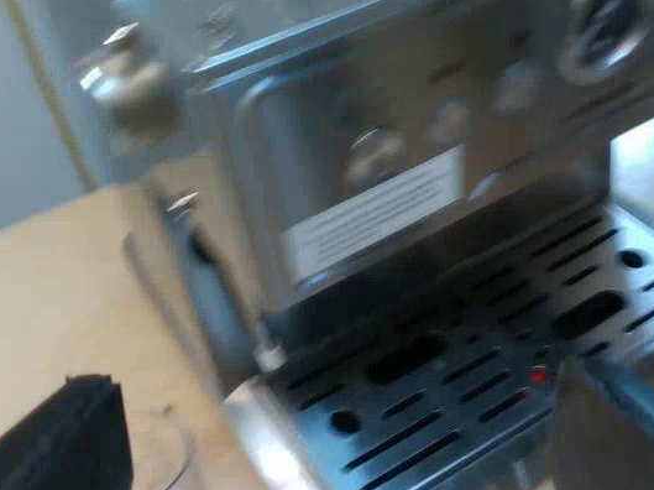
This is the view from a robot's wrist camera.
### Need the camera-distance difference: the bench near x=11, y=298 minus pixel x=602, y=38. Roughly is fine. Tell me briefly.
Something like 33 cm.

### Camera-wise, the white label near x=377, y=217 or the drip tray near x=458, y=396, which is closer? Tell me briefly.
The white label is nearer.

### Please tell me the depth of pixel x=145, y=469 as seen from the camera. Roughly is fine. Tell me briefly.
I'd estimate 47 cm.

### Relative to the camera, is pixel x=19, y=293 nearer than pixel x=569, y=145? (Y/N)
N

### Straight-line distance, the bench near x=11, y=298 to the drip tray near x=458, y=396? Roughly is fine. Tell me briefly.
37 cm or so.

### What depth would a depth sensor at the camera report for pixel x=398, y=136? Roughly is fine. Tell me briefly.
Close to 24 cm.

### Please tell me the depth of pixel x=373, y=98 as seen from the camera. Roughly is fine. Tell me briefly.
I'd estimate 23 cm.

### What's the range from the camera to pixel x=371, y=64? Roughly is fine. Tell me briefly.
Its depth is about 22 cm.

